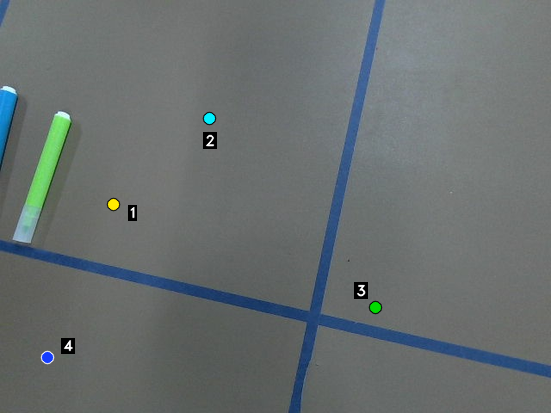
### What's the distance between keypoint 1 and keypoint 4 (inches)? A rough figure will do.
6

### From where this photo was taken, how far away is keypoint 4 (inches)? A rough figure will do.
14

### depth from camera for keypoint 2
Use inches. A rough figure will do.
16

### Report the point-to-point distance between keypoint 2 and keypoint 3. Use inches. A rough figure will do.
10

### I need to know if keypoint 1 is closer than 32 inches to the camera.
Yep

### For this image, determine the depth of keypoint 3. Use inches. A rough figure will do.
14

